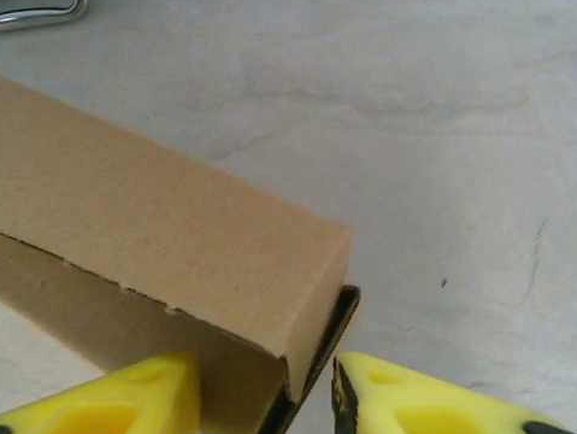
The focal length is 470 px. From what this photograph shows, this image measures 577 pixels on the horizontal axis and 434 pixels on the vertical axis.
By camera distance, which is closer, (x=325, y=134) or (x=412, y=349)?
(x=412, y=349)

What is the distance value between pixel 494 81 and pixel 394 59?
55 millimetres

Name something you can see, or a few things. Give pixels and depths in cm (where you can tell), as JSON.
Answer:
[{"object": "metal handle", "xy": [7, 18], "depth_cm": 28.8}, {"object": "box", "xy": [95, 209]}]

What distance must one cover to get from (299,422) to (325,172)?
124 mm

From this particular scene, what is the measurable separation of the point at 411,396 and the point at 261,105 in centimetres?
21.9

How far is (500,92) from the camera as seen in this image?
263 mm

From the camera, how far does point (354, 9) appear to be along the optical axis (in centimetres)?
28.4

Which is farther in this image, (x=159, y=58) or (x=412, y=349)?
(x=159, y=58)

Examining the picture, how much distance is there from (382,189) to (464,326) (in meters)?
0.077

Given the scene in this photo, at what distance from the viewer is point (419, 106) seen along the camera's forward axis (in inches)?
10.38

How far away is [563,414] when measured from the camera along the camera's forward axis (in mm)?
218

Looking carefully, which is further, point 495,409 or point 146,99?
point 146,99

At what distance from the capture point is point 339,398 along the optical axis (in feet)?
0.308

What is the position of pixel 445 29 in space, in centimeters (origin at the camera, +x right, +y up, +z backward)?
(9.1, 10.9, -27.6)

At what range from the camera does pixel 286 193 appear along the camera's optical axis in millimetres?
254

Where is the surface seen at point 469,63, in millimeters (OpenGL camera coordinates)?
(101, 87, -269)

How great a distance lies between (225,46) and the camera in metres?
0.283

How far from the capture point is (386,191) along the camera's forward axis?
0.824ft
